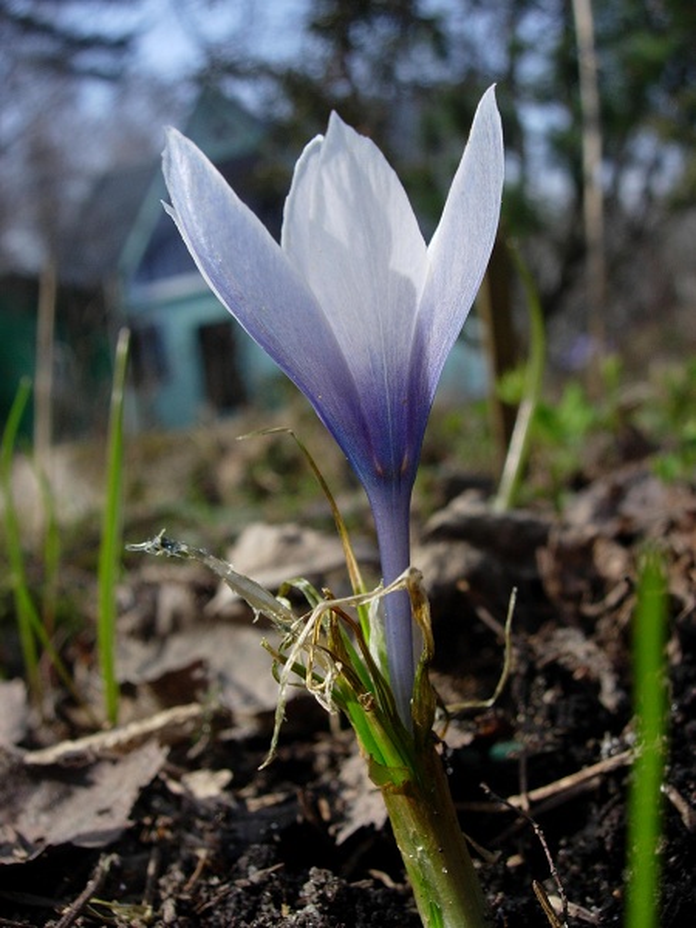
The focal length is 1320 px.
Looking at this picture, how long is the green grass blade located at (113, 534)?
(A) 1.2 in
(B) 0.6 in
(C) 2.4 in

(C) 2.4 in

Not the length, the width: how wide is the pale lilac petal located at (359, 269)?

0.5 in

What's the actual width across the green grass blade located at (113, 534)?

0.1 in

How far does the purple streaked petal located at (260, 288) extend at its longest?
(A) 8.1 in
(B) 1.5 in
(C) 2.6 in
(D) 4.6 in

(B) 1.5 in

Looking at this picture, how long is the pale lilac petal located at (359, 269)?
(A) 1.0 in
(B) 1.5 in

(B) 1.5 in

